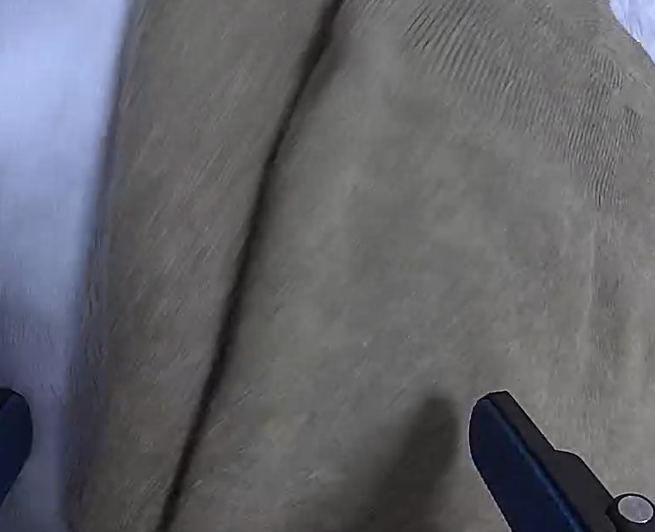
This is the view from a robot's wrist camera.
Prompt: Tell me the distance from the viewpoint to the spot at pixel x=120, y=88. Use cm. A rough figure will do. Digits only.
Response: 12

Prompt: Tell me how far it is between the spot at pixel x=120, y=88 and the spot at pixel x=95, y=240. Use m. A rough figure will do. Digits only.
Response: 0.04

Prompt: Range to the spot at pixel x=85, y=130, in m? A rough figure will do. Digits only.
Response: 0.11

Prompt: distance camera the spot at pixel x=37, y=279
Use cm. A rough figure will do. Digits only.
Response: 10

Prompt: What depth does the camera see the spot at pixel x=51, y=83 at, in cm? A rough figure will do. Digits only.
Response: 11

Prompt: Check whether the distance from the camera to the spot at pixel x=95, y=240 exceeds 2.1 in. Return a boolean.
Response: true

